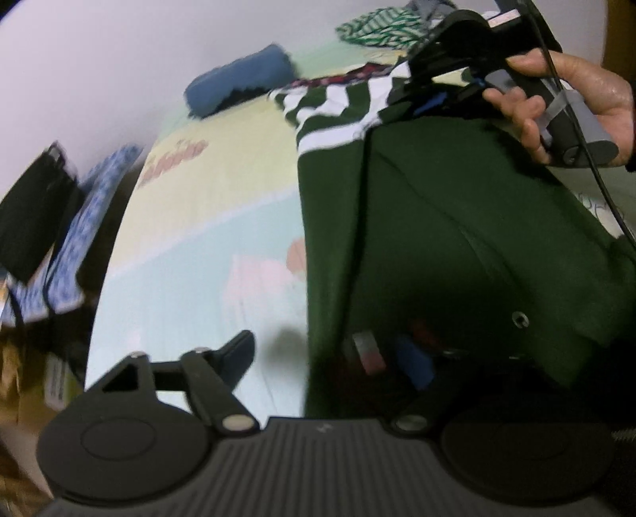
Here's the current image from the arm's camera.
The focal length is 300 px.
<question>Next: the spot at pixel column 133, row 129 or the spot at pixel column 488, row 307, which is closer to the camera?</question>
<answer>The spot at pixel column 488, row 307</answer>
<question>What's the depth to the spot at pixel column 345, row 238?</question>
<answer>7.4 inches</answer>
<question>depth of the spot at pixel column 452, row 251</question>
<answer>6.8 inches</answer>
<question>How much farther away does the spot at pixel column 553, row 339 sit than the spot at pixel column 459, row 474?</question>
<answer>3.4 inches</answer>
<question>Please give distance of the spot at pixel column 459, row 474 from the spot at pixel column 133, row 129.</question>
<answer>32.7 inches</answer>
